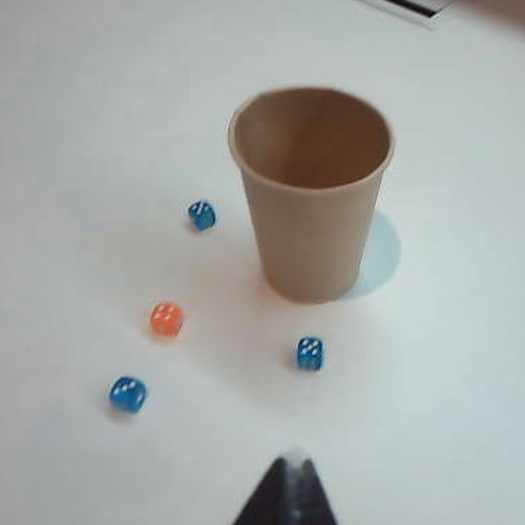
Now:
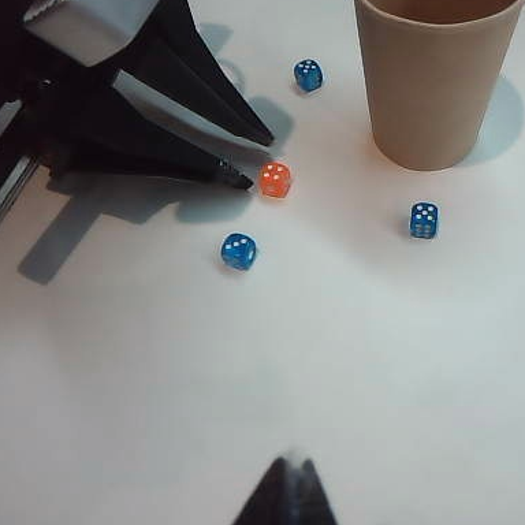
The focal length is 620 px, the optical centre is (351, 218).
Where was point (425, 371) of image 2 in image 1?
hidden
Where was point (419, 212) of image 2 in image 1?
[304, 347]
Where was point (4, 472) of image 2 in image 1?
out of view
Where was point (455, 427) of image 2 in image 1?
out of view
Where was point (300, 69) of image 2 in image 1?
[193, 210]
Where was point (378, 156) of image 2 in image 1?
[268, 291]
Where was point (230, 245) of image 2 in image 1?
[118, 389]
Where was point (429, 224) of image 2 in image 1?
[315, 358]
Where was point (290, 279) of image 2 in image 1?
[180, 420]
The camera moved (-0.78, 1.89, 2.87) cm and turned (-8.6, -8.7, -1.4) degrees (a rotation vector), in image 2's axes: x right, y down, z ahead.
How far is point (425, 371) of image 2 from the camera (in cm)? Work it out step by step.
Same point in image 1: hidden, so can't triangulate
Depth ≈ 24.3 cm
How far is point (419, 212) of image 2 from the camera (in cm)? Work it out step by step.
Same point in image 1: (304, 347)
Lens distortion: small
Without the rotation = (304, 347) rotated by (8.6, 8.7, 1.4) degrees = (397, 252)
Shift in y = 252 - 212 = 40 px
Pixels from centre = 252 - 218 = 34 px
Depth = (focal length · move down - pixels from centre · move ahead) / shift = (620 · 1.89 - 34 · 2.87) / 40 = (1171.8 - 97.58) / 40 = 1074.22 / 40 = 26.9 cm
